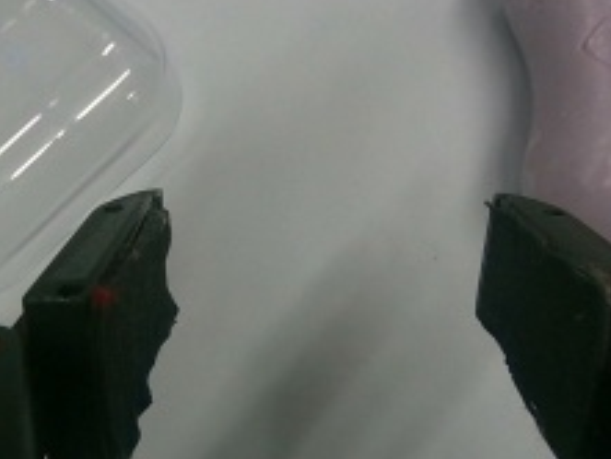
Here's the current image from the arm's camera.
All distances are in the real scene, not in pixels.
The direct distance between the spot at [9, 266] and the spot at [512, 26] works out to 0.155 m.
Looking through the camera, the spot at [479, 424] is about 0.152 m away.
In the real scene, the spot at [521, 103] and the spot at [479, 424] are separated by 0.090 m, point to point.
